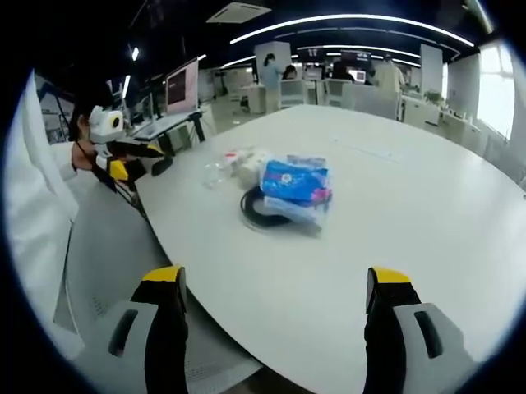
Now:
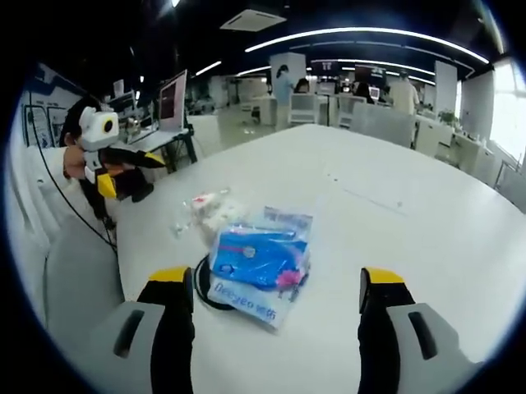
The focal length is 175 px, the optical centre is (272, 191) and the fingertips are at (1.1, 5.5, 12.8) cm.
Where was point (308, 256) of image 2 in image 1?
[329, 181]
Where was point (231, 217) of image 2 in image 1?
[263, 161]
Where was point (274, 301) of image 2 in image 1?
[313, 212]
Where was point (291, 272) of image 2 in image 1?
[321, 190]
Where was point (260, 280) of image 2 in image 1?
[299, 196]
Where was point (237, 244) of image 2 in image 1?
[278, 172]
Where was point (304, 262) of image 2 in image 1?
[328, 183]
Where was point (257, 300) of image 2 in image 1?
[300, 211]
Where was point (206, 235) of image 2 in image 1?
[242, 181]
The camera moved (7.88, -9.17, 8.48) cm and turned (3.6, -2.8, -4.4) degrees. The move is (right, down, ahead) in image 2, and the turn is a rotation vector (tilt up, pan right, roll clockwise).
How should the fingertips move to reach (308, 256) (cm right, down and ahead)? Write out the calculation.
In image 1: (329, 181)
Lens distortion: too large to triangulate
Depth by eye: about 25.8 cm
Right of the camera: about 5.6 cm
Down from the camera: about 10.2 cm
From the fingertips = (right, down, depth) - fingertips = (5.6, 10.2, 25.8) - (1.1, 5.5, 12.8) = (4.5, 4.7, 13.0) cm
Between the fingers? no
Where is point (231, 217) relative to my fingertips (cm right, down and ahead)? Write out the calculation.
In image 1: (263, 161)
Lens distortion: small
Corrected for the turn = (263, 161) rotated by (-3.6, 2.8, 4.4) degrees = (273, 172)
Parallax in y = 172 - 217 = -45 px
Pixels from centre = 172 - 191 = -19 px
Depth = (focal length * move down - pixels from centre * move ahead) / parallax = (175 * (-9.17) - (-19) * 8.48) / (-45) = (-1604.75 - (-161.12)) / (-45) = -1443.63 / (-45) = 32.1 cm
Right of the camera: about -7.8 cm
Down from the camera: about 4.8 cm
From the fingertips = (right, down, depth) - fingertips = (-7.8, 4.8, 32.1) - (1.1, 5.5, 12.8) = (-8.9, -0.7, 19.3) cm
Between the fingers? no
